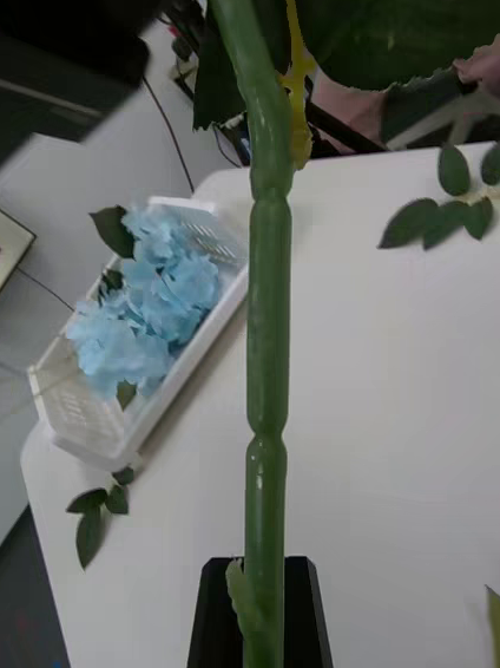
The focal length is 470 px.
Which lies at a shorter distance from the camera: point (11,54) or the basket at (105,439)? point (11,54)
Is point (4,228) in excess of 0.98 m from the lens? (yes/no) yes
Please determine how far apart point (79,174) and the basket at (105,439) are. 1.93 m
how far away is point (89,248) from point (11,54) 2.41 m
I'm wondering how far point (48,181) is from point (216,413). 2.01 m
